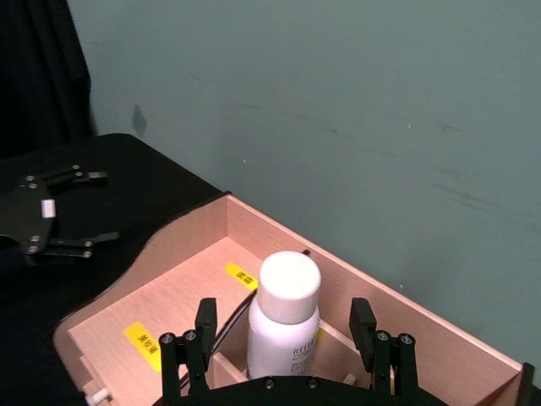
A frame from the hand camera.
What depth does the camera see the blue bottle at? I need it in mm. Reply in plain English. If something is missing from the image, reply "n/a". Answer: n/a
Give the pixel coordinates of the white capped bottle. If something is missing from the image, reply "n/a". Answer: (286, 313)
Does the camera see the spot at (22, 285) at a greater distance than the spot at (261, 337)? Answer: Yes.
